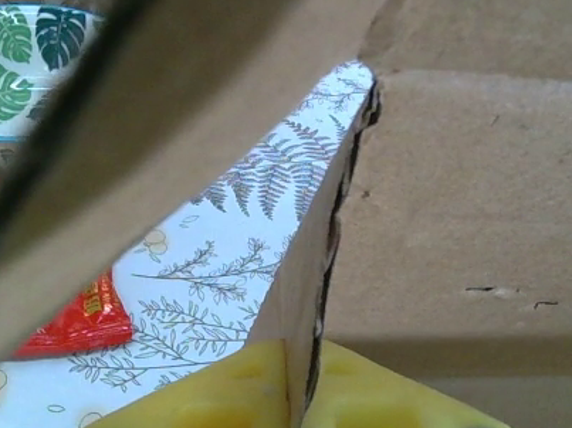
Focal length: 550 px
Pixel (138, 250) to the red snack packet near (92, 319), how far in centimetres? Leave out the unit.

4.8

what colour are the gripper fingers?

yellow

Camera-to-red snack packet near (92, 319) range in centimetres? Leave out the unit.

23.0

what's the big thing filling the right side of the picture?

a piece of cardboard

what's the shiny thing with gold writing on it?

a small packet

